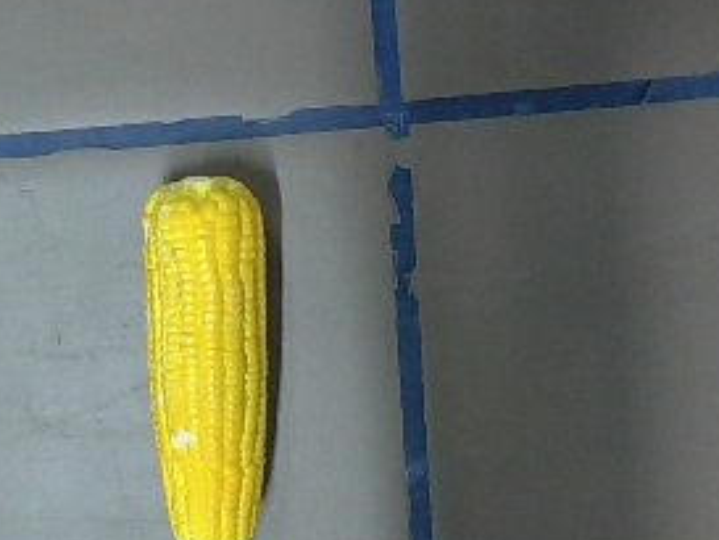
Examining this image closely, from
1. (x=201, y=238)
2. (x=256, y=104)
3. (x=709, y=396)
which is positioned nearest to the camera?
(x=201, y=238)

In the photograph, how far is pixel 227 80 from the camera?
0.504m

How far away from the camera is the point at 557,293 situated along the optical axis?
20.89 inches

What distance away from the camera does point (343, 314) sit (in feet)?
1.730

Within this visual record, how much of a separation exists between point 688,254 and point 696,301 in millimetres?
21

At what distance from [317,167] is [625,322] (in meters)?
0.147

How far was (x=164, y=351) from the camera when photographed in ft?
1.594

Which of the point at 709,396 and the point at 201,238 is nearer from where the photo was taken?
the point at 201,238

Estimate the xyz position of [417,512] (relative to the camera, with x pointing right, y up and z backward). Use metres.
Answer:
(0.025, -0.107, -0.547)

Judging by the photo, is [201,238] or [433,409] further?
[433,409]

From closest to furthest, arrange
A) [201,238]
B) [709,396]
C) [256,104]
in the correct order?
1. [201,238]
2. [256,104]
3. [709,396]

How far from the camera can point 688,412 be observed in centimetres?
54.5

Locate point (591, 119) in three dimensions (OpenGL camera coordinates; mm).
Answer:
(94, 62, -517)

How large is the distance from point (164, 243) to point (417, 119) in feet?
0.388

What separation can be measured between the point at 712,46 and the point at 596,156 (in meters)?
0.063

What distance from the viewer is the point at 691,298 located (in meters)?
0.534

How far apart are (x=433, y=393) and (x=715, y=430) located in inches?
4.78

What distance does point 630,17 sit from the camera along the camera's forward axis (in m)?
0.510

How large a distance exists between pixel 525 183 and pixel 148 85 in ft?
0.532

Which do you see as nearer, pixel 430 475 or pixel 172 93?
pixel 172 93

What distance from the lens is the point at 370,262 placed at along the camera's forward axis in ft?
1.716

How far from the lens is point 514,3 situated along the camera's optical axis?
1.658ft

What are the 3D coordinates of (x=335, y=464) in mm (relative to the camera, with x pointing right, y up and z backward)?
(-11, -86, -540)
